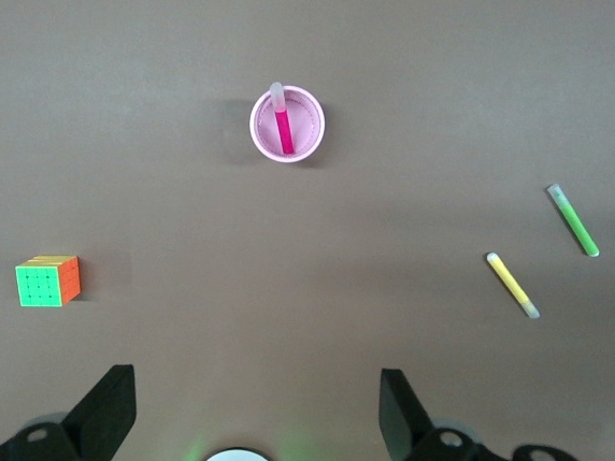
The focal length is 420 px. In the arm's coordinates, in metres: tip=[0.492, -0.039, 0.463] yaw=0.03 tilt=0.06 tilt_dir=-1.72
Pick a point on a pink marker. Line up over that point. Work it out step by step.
Pink marker: at (276, 88)
Spot straight below the gripper: (280, 231)
Error right in the image: about 0.002 m
Error up in the image: about 0.183 m
Image right, in the arm's axes = (cos(yaw), sin(yaw)) = (cos(0.03), sin(0.03)) = (1.000, 0.030)
Image up, in the arm's axes = (-sin(yaw), cos(yaw)) = (-0.030, 1.000)
Move = error right * image right + error up * image up = 0.002 * (1.000, 0.030) + 0.183 * (-0.030, 1.000) = (-0.003, 0.183) m
Target = tip + move = (0.492, -0.039) + (-0.003, 0.183) = (0.489, 0.144) m
Distance to move = sqrt((-0.003)^2 + 0.183^2) = 0.183 m
Lined up before moving (within 0.02 m)? 0.183 >= 0.02, so no
